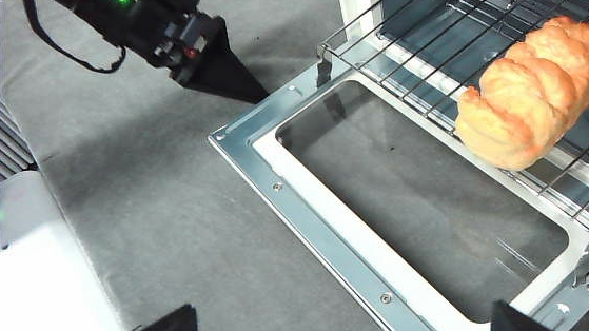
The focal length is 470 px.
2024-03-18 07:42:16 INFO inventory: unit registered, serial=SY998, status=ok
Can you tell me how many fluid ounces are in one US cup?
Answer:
8 fluid ounces
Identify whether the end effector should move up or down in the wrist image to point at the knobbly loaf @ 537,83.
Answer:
Up.
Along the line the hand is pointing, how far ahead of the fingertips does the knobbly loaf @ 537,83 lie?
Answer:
16.4 centimetres.
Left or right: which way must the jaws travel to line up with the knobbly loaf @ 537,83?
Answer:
Right.
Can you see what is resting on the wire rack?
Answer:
Yes, a bread loaf
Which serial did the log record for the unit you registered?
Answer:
The serial recorded was SY998.
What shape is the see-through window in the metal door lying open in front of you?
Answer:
Rectangle with rounded corners
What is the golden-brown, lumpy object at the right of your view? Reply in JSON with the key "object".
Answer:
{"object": "loaf of bread"}
